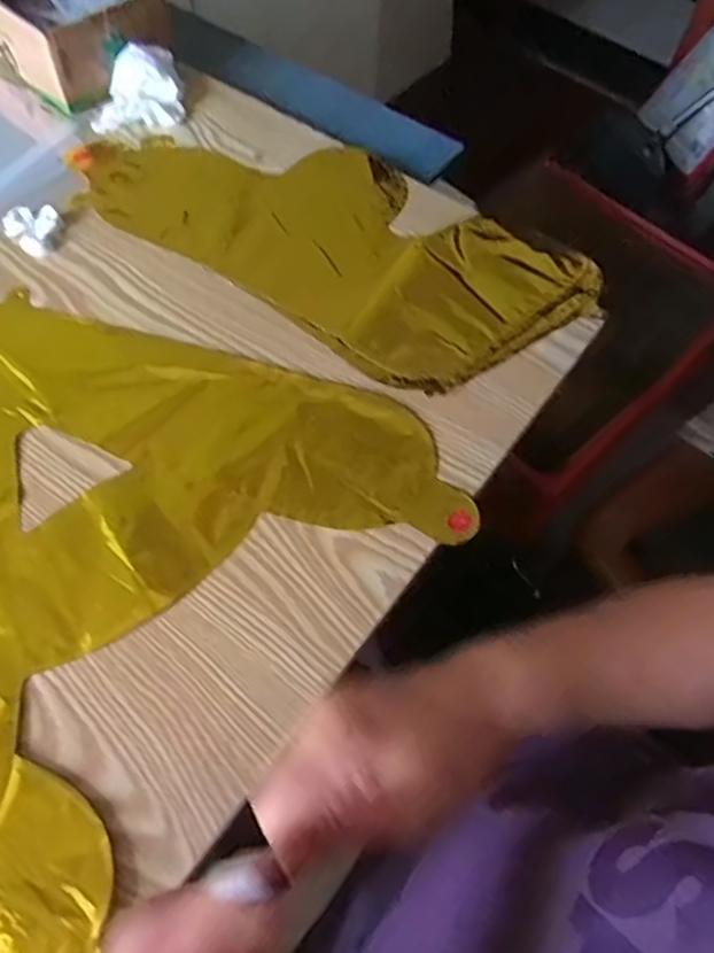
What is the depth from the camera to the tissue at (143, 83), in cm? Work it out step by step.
Edges: (89, 120), (184, 120)
True size across the view ≈ 8.4 cm
Apparent size = 184 − 89 = 95 px
Focal length ≈ 680 px
Distance = focal length × true size ÷ apparent size = 680 × 8.4 ÷ 95 = 60.1 cm
